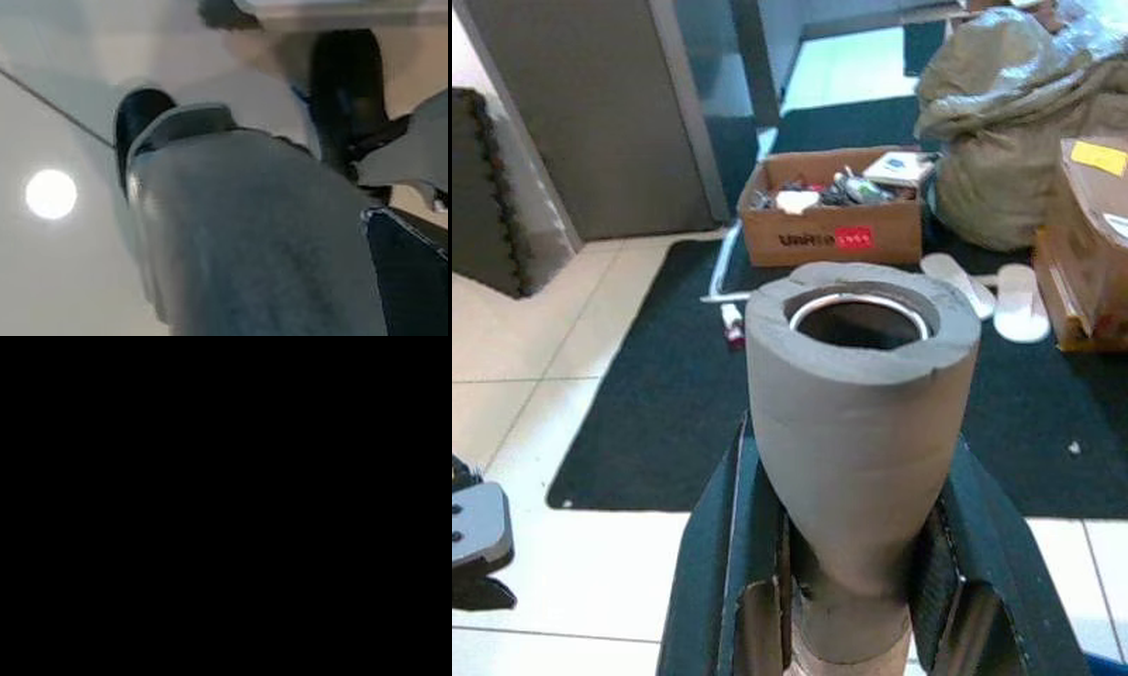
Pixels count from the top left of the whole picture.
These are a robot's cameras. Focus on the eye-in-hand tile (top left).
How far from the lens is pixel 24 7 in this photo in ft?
1.917

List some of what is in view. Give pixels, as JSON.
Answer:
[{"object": "grey cylinder", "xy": [264, 320]}]

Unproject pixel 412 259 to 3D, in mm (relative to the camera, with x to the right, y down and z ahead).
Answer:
(28, 14, 101)

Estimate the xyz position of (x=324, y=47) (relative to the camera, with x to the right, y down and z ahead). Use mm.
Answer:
(96, -119, 636)

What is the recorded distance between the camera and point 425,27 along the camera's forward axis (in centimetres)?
64.9

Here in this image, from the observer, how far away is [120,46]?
0.606 m

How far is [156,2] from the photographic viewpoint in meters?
0.604

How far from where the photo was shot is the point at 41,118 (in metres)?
0.604

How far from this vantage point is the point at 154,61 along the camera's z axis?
2.014 ft

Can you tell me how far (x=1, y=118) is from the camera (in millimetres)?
597

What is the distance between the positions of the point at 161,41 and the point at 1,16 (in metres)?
0.157

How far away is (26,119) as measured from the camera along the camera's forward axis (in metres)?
0.601
